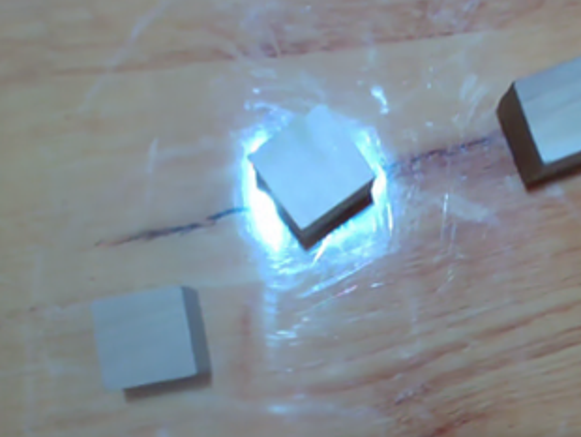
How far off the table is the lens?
29.3 cm.

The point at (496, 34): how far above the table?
0.0 cm.

